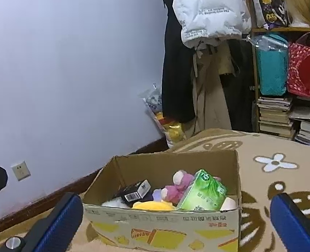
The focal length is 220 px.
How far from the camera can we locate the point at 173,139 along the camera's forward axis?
1403 millimetres

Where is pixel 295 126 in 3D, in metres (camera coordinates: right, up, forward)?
(0.778, 0.003, 1.070)

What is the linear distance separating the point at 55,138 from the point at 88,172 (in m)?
0.300

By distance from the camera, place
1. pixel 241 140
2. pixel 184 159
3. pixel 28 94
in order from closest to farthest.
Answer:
1. pixel 184 159
2. pixel 241 140
3. pixel 28 94

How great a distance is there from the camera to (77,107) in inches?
47.07

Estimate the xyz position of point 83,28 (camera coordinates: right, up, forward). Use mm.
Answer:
(-407, 537, 1120)

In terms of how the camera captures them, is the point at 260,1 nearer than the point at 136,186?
No

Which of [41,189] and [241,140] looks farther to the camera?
[41,189]

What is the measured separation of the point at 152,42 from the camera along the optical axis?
138.7 cm

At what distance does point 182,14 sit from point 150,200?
0.835 m

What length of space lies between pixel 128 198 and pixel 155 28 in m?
1.249

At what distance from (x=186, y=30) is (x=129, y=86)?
560 millimetres

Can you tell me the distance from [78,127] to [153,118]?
51.9 centimetres

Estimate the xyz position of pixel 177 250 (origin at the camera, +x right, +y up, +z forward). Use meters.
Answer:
(0.032, -0.197, 0.316)

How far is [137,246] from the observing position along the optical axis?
1.114 ft

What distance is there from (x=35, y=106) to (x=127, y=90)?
561mm

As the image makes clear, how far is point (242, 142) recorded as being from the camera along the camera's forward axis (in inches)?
24.32

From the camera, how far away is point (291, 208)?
8.0cm

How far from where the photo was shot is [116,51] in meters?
1.262

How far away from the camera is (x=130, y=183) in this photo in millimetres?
464

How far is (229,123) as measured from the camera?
126.4cm

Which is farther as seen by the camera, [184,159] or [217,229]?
[184,159]

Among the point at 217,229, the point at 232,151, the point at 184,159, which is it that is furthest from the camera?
the point at 184,159
